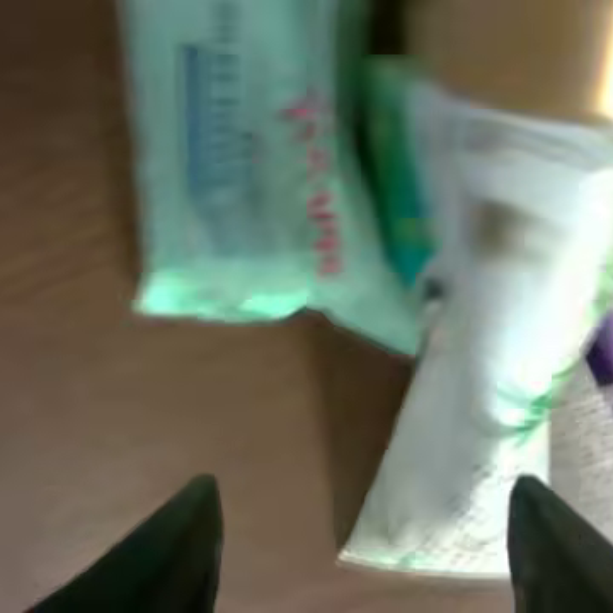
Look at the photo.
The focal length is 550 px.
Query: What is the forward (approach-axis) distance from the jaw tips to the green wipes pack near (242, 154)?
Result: approximately 0.050 meters
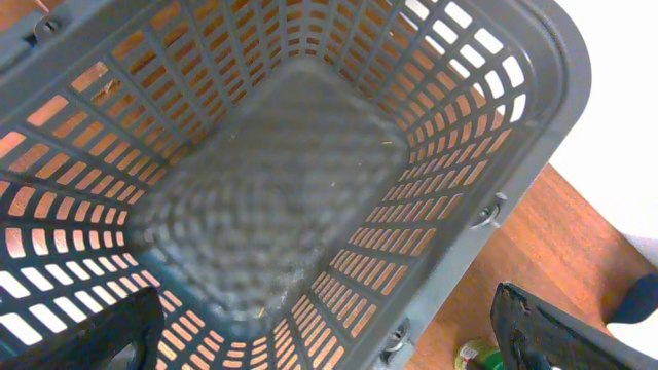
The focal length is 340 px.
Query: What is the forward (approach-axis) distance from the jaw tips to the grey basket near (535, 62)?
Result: approximately 0.206 meters
